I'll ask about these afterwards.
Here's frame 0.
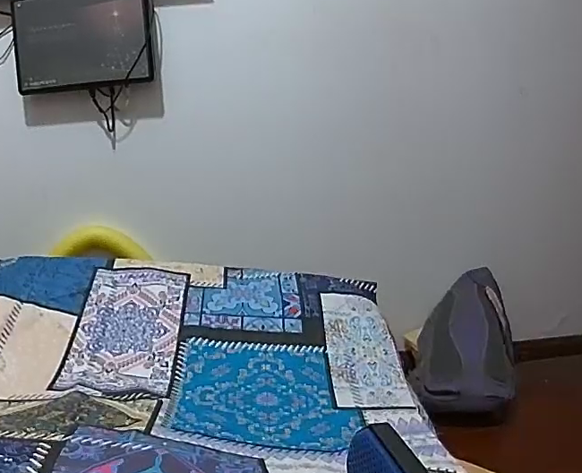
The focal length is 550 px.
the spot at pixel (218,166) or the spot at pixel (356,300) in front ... The spot at pixel (356,300).
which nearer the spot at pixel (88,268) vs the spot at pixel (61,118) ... The spot at pixel (88,268).
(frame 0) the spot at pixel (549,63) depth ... 5.6 feet.
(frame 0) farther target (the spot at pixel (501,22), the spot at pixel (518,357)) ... The spot at pixel (518,357).
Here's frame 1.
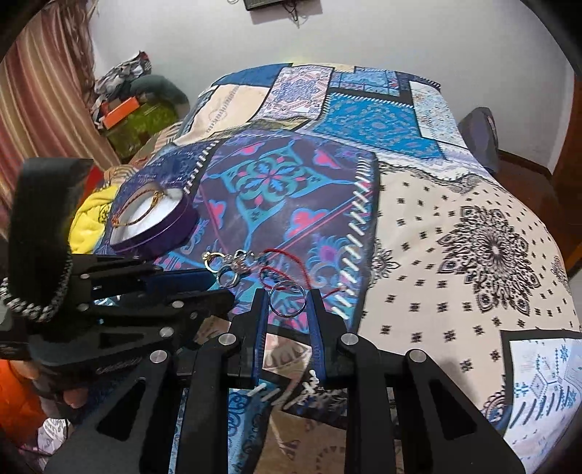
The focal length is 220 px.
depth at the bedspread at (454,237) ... 0.4 feet.
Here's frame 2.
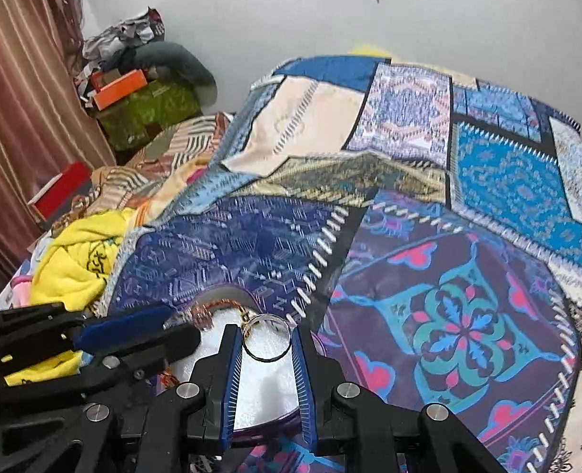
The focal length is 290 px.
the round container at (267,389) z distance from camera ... 0.5 feet.
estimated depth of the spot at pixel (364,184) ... 0.9 feet.
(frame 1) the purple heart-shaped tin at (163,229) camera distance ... 0.6 feet.
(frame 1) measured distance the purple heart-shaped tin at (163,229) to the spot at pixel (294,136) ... 0.7 feet.
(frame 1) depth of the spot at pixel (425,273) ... 0.4 feet.
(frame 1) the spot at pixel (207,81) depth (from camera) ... 4.1 feet.
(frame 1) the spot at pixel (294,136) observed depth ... 0.9 feet.
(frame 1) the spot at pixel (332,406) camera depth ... 0.3 feet.
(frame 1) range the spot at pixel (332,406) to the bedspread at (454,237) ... 0.5 feet.
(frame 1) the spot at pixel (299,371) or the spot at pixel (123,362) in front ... The spot at pixel (123,362).
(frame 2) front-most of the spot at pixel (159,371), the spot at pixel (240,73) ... The spot at pixel (159,371).
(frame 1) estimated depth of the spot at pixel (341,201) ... 0.6 feet.
